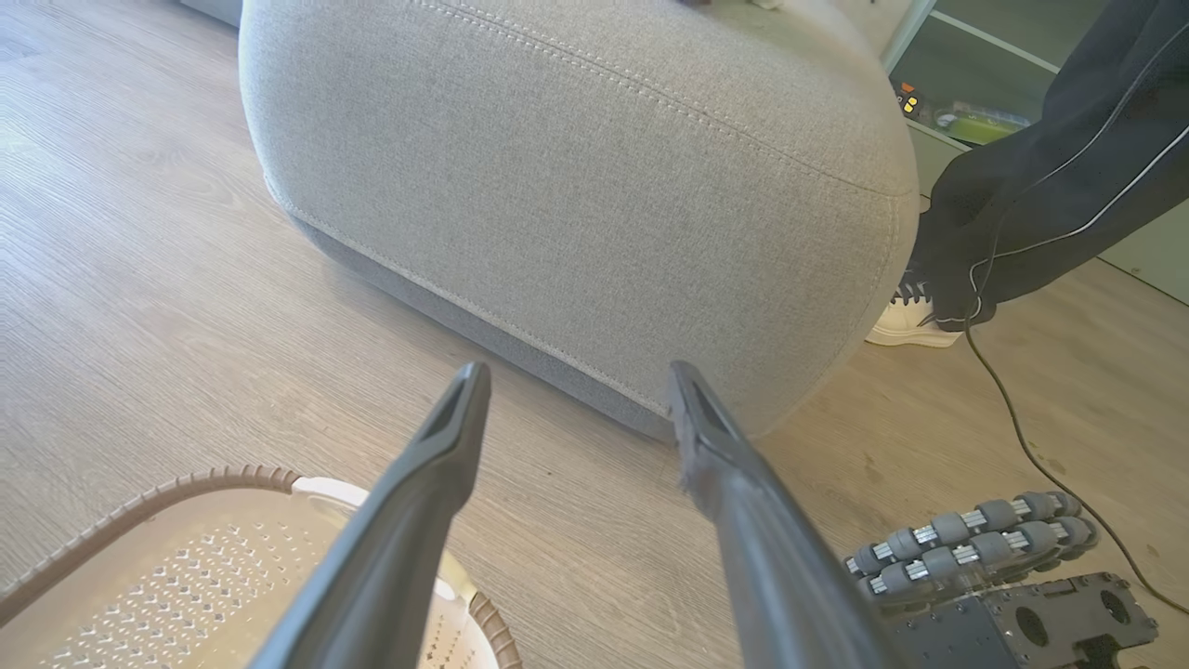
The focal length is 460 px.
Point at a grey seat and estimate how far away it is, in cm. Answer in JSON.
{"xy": [608, 175], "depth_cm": 29.7}
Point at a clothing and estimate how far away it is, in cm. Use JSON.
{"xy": [1059, 219], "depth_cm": 59.1}
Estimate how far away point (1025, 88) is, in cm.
123.7
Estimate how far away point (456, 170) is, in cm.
33.8
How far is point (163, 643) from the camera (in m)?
0.250
